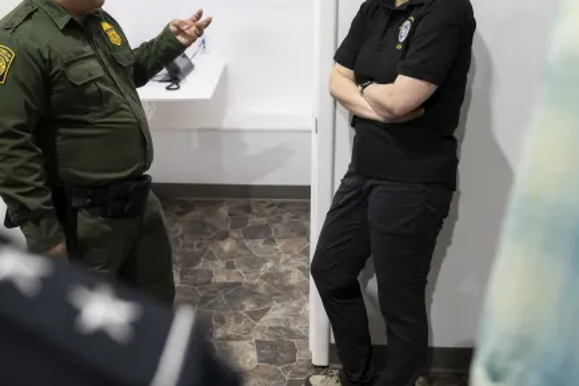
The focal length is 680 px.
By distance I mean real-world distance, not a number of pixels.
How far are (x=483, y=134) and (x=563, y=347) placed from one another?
69.2 inches

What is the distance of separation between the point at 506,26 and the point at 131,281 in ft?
4.71

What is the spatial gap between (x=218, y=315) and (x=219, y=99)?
4.76 feet

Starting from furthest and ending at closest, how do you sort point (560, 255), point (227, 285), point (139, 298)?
point (227, 285) > point (560, 255) > point (139, 298)

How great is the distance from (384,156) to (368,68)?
0.84ft

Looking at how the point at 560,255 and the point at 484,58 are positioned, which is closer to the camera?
the point at 560,255

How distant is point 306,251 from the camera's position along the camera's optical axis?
11.5 feet

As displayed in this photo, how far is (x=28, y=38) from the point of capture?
5.90 ft

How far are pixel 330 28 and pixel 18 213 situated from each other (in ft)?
3.56

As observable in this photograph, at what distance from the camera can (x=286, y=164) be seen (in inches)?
158

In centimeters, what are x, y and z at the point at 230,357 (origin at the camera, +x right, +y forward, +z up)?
(-23, 262, -62)

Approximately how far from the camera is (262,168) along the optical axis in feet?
13.2

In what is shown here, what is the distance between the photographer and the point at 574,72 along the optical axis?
53cm

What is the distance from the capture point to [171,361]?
14.1 inches

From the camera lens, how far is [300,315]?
292cm

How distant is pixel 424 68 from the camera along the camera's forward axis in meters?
1.80

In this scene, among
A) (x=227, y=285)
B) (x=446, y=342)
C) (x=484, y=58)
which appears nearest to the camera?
(x=484, y=58)

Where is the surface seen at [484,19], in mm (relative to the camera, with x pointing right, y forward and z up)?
(585, 2093, 525)

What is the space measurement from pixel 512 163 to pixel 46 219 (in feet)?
4.78

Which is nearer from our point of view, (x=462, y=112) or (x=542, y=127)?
(x=542, y=127)

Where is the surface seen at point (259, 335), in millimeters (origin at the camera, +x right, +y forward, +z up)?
(-125, 2778, -571)

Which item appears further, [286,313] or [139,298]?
[286,313]

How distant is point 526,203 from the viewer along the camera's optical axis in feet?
1.84
